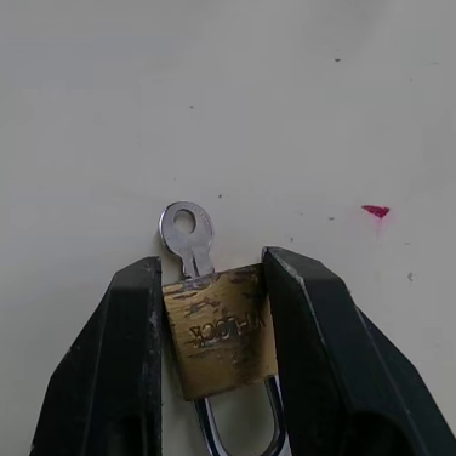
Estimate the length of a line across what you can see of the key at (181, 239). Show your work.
Actual span ≈ 1.1 cm
Opposite edges: (163, 240), (213, 238)
Apparent span = √((213 − 163)² + (240 − 238)²) = 50 px
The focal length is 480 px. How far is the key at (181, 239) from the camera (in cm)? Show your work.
Depth = focal length × actual span / apparent span = 480 × 1.1 / 50 = 10.6 cm
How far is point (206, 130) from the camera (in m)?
0.116
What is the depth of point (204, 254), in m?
0.105
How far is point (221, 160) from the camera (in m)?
0.114
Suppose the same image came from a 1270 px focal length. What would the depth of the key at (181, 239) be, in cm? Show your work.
Depth = focal length × actual span / apparent span = 1270 × 1.1 / 50 = 27.9 cm
